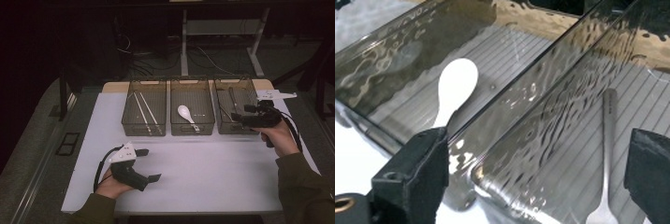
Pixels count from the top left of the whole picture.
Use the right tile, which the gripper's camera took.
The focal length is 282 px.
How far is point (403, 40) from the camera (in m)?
0.302
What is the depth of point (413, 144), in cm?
8.3
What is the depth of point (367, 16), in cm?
41.5
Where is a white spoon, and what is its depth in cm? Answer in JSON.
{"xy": [455, 88], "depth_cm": 29.9}
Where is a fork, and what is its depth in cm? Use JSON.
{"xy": [604, 183], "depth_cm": 21.8}
